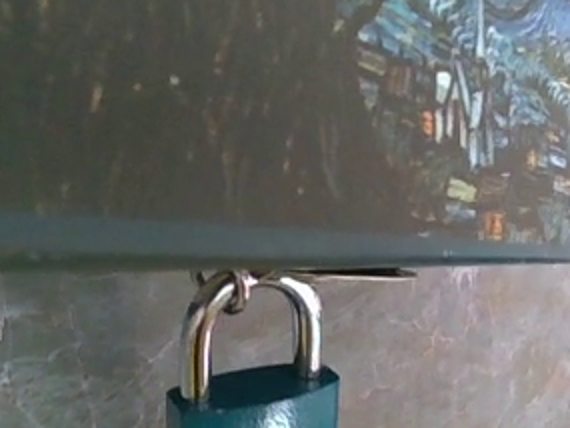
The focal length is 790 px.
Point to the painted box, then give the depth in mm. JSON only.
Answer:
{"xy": [133, 17], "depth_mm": 60}

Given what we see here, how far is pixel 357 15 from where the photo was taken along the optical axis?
0.085 metres

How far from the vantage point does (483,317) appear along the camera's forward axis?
0.330 meters

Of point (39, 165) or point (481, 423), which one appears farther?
point (481, 423)

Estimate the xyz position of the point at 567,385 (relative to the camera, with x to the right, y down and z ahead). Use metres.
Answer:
(0.163, 0.099, 0.447)

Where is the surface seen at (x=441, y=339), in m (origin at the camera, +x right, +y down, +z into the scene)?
(0.059, 0.048, 0.296)

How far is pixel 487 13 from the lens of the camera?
111 millimetres

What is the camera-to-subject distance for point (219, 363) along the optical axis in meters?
0.189

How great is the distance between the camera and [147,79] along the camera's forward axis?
0.061m

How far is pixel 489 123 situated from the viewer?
0.112 meters

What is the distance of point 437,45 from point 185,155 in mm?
47

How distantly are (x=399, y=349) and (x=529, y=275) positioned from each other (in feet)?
0.449

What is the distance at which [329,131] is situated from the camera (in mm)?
81

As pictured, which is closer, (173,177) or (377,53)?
(173,177)

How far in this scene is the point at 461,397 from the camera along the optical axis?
0.317 meters

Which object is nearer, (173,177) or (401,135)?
(173,177)

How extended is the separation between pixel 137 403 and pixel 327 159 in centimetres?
10.3
